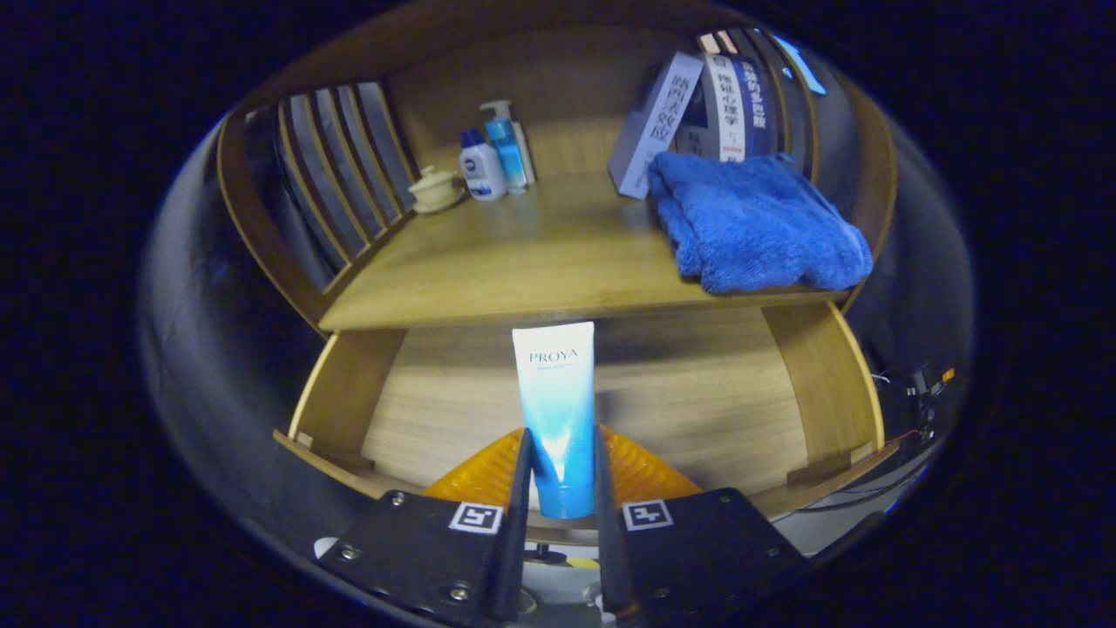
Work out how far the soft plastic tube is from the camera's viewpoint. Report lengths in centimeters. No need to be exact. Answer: 14 cm
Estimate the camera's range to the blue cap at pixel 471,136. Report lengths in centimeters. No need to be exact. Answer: 29 cm
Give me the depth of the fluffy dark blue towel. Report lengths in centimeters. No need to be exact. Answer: 14 cm
